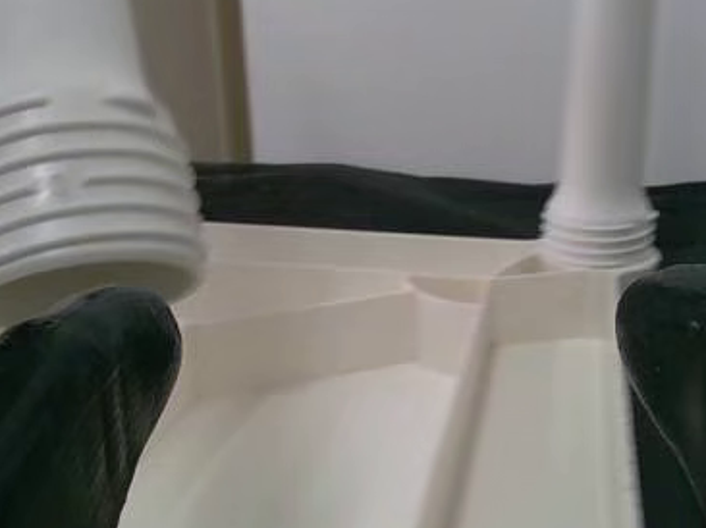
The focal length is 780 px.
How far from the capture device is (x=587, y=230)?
328 mm

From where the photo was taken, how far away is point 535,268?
1.092 ft

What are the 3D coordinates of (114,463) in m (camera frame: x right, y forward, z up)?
(-0.025, 0.084, -0.021)

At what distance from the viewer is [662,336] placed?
94mm

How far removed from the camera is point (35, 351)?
0.240 feet

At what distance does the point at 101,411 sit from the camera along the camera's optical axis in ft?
0.256

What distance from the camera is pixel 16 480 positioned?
2.43 inches

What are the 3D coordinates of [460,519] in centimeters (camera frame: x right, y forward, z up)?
(2.9, 21.6, -6.9)

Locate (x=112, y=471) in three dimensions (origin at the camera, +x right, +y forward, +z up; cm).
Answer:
(-2.6, 8.3, -2.2)

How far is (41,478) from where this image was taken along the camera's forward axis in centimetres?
6.5

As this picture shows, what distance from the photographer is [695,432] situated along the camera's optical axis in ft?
0.285

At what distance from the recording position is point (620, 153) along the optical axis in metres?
0.334
